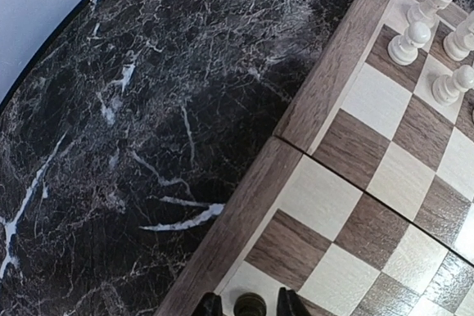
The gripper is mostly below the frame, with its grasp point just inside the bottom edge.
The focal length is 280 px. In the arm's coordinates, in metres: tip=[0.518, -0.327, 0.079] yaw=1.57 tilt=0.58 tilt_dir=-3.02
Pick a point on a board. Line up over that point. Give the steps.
Board: at (373, 209)
Spot straight below the gripper: (255, 278)
Offset right in the image ≈ 0.058 m
Offset up in the image ≈ 0.031 m
Image right, in the arm's axes = (cos(yaw), sin(yaw)) = (cos(1.57), sin(1.57)) = (0.001, 1.000)
Image up, in the arm's axes = (-sin(yaw), cos(yaw)) = (-1.000, 0.001)
Move = offset right · image right + offset up · image up = 0.058 · (0.001, 1.000) + 0.031 · (-1.000, 0.001) = (-0.031, 0.058) m
New position = tip + move = (0.518, -0.327) + (-0.031, 0.058) = (0.487, -0.269) m
Length of the move = √((-0.031)² + 0.058²) = 0.066 m
Lined up before the move (within 0.02 m)? 0.066 ≥ 0.02, so no
